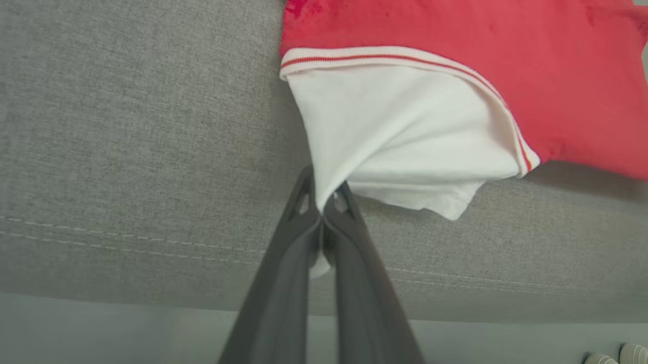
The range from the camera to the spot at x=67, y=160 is 13.1 cm.
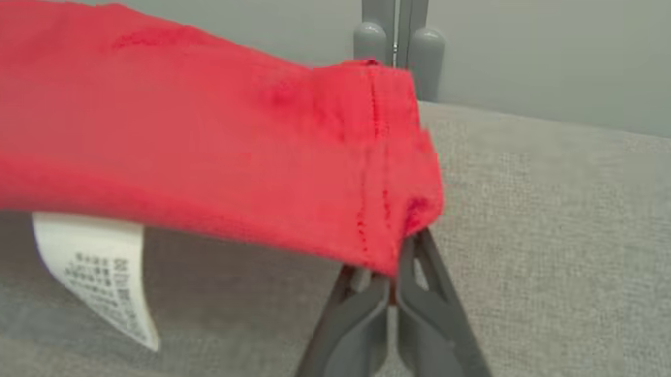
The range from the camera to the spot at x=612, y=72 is 51.0 cm.
